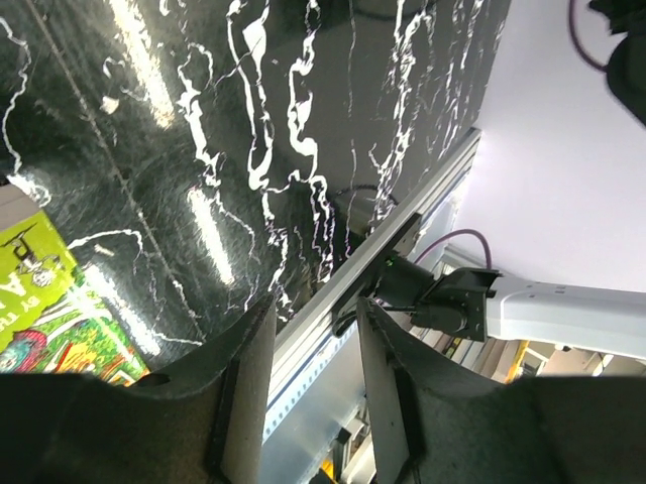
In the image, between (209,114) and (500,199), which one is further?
(500,199)

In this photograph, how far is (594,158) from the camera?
0.560 metres

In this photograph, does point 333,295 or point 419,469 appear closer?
point 419,469

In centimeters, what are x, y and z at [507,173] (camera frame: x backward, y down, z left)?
(-66.4, -12.2, -31.0)

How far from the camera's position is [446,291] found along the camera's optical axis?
0.444m

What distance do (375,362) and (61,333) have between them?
0.121 meters

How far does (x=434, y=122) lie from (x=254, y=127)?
0.295 m

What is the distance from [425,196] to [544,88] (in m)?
0.219

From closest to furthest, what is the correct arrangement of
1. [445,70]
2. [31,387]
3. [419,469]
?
[31,387], [419,469], [445,70]

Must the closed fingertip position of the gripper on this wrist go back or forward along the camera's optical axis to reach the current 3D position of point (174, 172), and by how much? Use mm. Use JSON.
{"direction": "forward", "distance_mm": 40}

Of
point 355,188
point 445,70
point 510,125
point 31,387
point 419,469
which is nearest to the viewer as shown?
point 31,387

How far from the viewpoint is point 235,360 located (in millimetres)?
83

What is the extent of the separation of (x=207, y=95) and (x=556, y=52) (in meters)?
0.505

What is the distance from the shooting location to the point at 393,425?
0.307ft

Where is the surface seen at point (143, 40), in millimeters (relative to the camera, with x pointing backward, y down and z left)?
(-149, -79, 69)

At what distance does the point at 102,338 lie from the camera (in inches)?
6.62

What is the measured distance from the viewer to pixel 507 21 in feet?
1.650

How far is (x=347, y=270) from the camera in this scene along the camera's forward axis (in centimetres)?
43.6

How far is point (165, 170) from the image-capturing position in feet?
0.606

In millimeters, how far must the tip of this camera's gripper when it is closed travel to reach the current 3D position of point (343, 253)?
262

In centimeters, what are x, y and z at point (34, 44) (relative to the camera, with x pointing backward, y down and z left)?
(-12.3, -6.4, 9.2)

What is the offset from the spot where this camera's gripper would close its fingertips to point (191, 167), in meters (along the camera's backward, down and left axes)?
(-0.047, -0.058, 0.065)

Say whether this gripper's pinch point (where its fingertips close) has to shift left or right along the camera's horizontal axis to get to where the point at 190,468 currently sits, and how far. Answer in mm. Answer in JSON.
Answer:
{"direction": "left", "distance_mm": 20}

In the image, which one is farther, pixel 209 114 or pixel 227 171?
pixel 227 171

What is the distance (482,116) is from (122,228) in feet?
1.928

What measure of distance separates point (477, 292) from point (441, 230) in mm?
313

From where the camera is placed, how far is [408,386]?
0.257ft
